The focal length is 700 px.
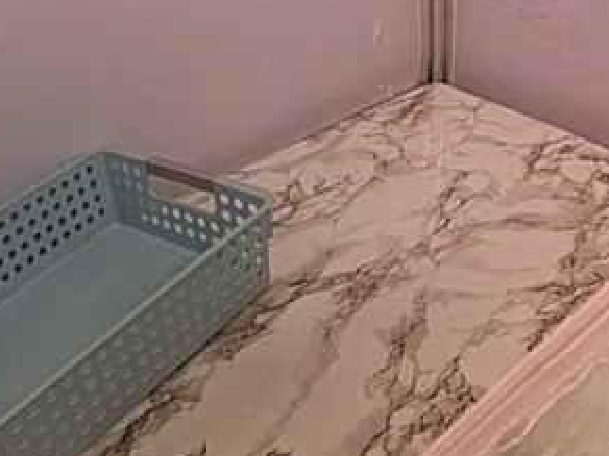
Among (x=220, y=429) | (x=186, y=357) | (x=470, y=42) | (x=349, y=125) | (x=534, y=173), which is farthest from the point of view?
(x=470, y=42)

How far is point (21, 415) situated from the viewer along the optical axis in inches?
14.89

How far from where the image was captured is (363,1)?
832mm

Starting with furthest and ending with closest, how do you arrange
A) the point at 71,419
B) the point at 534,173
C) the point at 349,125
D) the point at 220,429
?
1. the point at 349,125
2. the point at 534,173
3. the point at 220,429
4. the point at 71,419

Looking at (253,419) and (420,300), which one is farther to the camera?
(420,300)

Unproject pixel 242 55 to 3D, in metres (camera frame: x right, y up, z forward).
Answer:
(-0.061, 0.184, 0.735)

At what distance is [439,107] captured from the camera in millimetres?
875

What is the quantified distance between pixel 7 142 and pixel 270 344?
0.955 ft

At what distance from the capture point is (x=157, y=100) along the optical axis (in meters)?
0.68

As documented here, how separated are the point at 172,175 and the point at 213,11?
0.649 feet

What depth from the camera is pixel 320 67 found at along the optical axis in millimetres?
821

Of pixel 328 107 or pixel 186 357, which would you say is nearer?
pixel 186 357

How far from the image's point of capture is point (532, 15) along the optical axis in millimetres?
831

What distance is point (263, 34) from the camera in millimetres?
743

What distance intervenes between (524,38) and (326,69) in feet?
0.86

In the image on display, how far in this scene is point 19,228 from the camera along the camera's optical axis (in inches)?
22.97

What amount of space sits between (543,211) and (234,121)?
0.34 metres

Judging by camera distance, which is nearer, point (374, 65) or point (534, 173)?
point (534, 173)

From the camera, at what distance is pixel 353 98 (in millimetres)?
881

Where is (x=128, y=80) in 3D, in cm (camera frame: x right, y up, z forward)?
(-16.3, 14.3, 64.6)

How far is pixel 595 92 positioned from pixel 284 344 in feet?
1.75

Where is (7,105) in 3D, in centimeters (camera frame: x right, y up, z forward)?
(-25.2, 11.3, 56.7)

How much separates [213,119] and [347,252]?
8.60 inches
